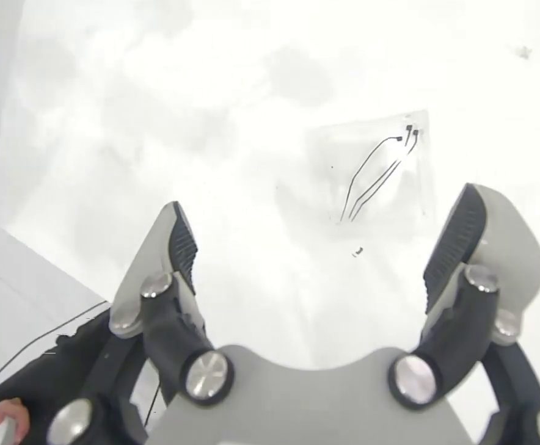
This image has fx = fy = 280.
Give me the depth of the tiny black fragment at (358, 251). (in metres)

about 0.249 m

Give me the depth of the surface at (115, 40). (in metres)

about 0.303 m

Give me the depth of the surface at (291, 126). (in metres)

about 0.247 m

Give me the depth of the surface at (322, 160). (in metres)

about 0.243 m

